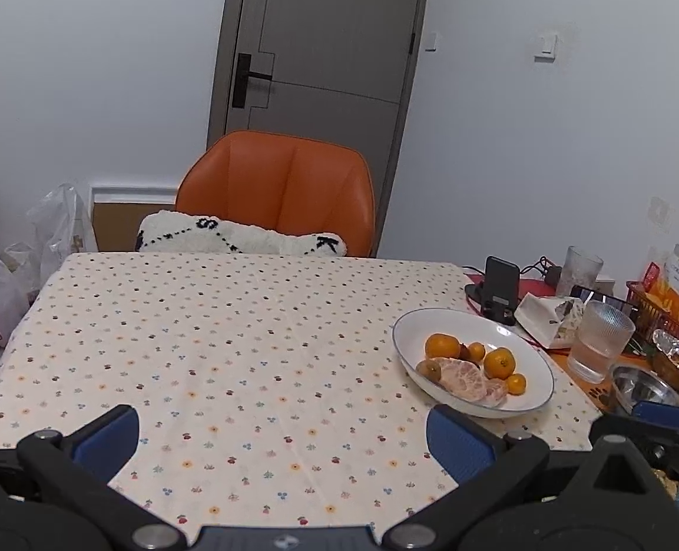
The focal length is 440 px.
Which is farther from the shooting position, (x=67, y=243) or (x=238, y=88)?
(x=238, y=88)

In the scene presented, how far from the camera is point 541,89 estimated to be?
119.4 centimetres

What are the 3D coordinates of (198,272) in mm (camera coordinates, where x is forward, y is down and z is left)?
(627, -5, 208)

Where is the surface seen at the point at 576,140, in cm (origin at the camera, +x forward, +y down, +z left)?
(108.8, -39.0, -68.7)

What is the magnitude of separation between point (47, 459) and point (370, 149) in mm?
2046

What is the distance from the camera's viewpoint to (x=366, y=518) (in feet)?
0.991

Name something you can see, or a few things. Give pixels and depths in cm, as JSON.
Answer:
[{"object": "orange padded chair", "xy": [284, 188], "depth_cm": 105.4}, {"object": "grey door", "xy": [324, 29], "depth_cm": 168.8}]

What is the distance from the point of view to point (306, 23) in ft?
5.417

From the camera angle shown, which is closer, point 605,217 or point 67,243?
point 605,217

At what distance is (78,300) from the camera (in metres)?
0.489

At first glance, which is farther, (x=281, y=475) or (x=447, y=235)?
(x=447, y=235)

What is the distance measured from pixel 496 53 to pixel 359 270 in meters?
1.145

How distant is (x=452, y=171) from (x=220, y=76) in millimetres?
1010

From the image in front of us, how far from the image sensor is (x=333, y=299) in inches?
25.00

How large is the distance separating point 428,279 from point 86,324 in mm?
556

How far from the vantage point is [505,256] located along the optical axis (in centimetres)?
138.1

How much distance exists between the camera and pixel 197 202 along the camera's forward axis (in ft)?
3.254

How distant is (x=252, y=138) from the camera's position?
105.1 centimetres
